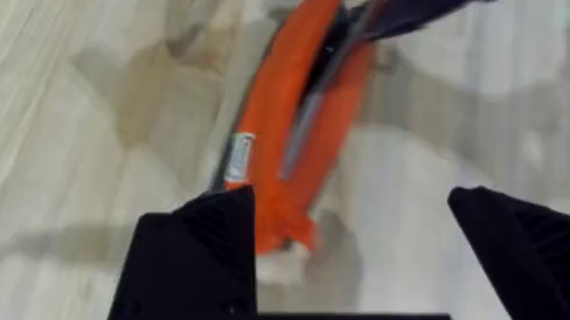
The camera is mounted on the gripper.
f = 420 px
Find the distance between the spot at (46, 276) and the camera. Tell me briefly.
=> About 0.298 metres from the camera.
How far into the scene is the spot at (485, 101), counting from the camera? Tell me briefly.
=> Its depth is about 0.441 metres.
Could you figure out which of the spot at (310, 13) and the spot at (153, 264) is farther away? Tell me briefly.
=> the spot at (310, 13)
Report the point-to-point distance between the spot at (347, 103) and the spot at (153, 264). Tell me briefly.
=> Straight line: 0.239 metres.
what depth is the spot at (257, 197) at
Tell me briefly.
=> 0.270 metres, roughly.
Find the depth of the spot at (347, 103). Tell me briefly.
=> Its depth is about 0.343 metres.
